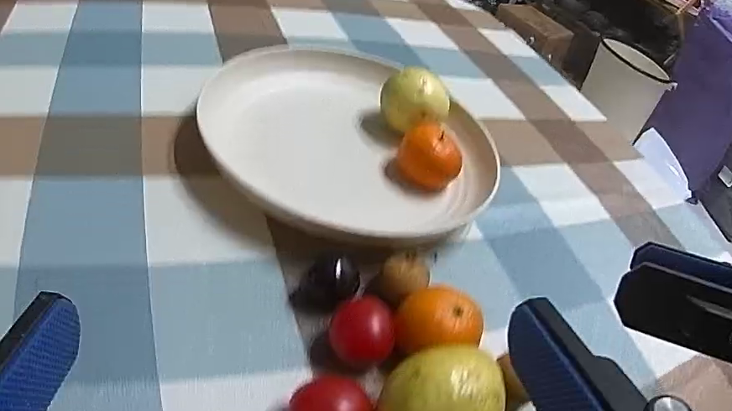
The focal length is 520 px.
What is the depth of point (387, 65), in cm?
50.4
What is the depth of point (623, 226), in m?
0.422
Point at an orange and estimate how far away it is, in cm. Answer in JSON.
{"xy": [429, 156], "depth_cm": 38.7}
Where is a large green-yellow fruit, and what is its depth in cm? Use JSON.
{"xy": [441, 405], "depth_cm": 20.0}
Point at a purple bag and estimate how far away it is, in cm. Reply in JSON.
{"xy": [719, 91], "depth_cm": 129.9}
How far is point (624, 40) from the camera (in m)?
1.704
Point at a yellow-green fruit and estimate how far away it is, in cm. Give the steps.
Position in the image: (413, 99)
Opposite edges: (379, 110), (445, 87)
Size in the image = sqrt((445 - 379)**2 + (110 - 87)**2) = 70 px
True size ~ 6.1 cm
Distance = focal length * true size / size in the image = 520 * 6.1 / 70 = 45.3 cm
